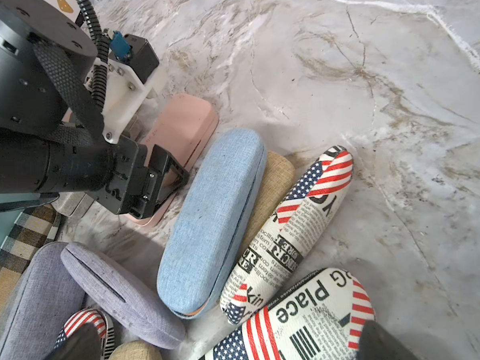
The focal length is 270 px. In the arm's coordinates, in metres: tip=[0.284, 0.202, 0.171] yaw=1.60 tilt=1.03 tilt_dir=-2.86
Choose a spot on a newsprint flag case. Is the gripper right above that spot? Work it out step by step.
Newsprint flag case: pixel (279, 351)
Where the gripper would land: (293, 342)
Gap right in the picture ≈ -0.011 m
Gap up in the picture ≈ -0.005 m
Picture right, in the arm's axes = (cos(yaw), sin(yaw)) = (cos(1.60), sin(1.60)) = (-0.029, 1.000)
Picture up, in the arm's axes = (-sin(yaw), cos(yaw)) = (-1.000, -0.029)
Move = gap right × picture right + gap up × picture up = -0.011 × (-0.029, 1.000) + (-0.005) × (-1.000, -0.029) = (0.005, -0.011) m
New position = tip + move = (0.284, 0.202) + (0.005, -0.011) = (0.289, 0.191) m
Length of the move = √(0.005² + (-0.011)²) = 0.012 m
Lined up (within 0.02 m)? 0.012 < 0.02, so yes
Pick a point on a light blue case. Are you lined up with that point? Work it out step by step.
Light blue case: pixel (211, 223)
Where the gripper would land: (293, 342)
Gap right in the picture ≈ -0.050 m
Gap up in the picture ≈ 0.077 m
Picture right, in the arm's axes = (cos(yaw), sin(yaw)) = (cos(1.60), sin(1.60)) = (-0.029, 1.000)
Picture up, in the arm's axes = (-sin(yaw), cos(yaw)) = (-1.000, -0.029)
Move = gap right × picture right + gap up × picture up = -0.050 × (-0.029, 1.000) + 0.077 × (-1.000, -0.029) = (-0.076, -0.052) m
New position = tip + move = (0.284, 0.202) + (-0.076, -0.052) = (0.208, 0.150) m
Length of the move = √((-0.076)² + (-0.052)²) = 0.092 m
Lined up (within 0.02 m)? 0.092 ≥ 0.02, so no
